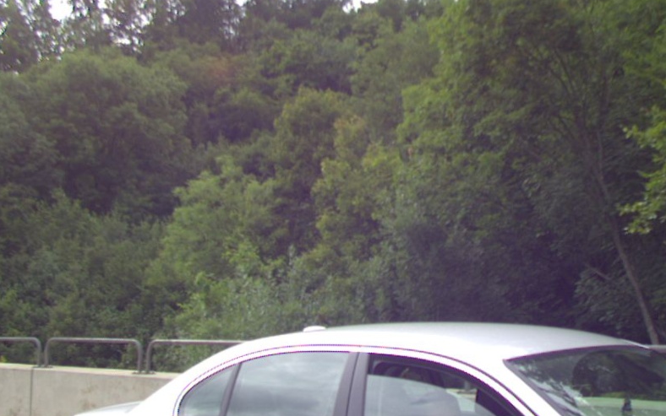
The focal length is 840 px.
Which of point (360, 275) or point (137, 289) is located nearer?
point (360, 275)

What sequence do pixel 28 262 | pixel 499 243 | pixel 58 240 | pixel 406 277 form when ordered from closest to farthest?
pixel 406 277, pixel 499 243, pixel 28 262, pixel 58 240

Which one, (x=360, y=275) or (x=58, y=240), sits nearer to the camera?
(x=360, y=275)

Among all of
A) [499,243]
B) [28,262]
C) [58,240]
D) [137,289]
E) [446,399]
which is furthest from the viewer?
[58,240]

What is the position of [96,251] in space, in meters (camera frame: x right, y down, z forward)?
(-17.58, 3.33, 63.75)

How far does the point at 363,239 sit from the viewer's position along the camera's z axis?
2287 centimetres

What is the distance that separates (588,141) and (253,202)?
48.9 feet

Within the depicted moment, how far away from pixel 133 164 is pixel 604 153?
62.1 meters

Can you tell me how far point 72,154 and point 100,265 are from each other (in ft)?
71.9

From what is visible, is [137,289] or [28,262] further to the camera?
[28,262]

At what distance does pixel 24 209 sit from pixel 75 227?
6.54 meters

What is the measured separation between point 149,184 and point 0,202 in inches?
574

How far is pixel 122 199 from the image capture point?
77383mm

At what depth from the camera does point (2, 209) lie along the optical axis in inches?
2866

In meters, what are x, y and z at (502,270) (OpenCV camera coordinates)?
(4.77, 1.72, 23.49)

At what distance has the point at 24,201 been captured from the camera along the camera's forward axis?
72778 millimetres

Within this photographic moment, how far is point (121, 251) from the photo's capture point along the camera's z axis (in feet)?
182

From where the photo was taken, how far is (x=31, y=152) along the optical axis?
74828 millimetres

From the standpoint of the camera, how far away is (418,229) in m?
19.4

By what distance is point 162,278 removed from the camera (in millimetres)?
52650

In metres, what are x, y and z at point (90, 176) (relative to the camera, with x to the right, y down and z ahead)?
(-22.80, -2.68, 81.09)

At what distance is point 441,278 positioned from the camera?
1978 cm

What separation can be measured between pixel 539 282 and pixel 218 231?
14186 millimetres
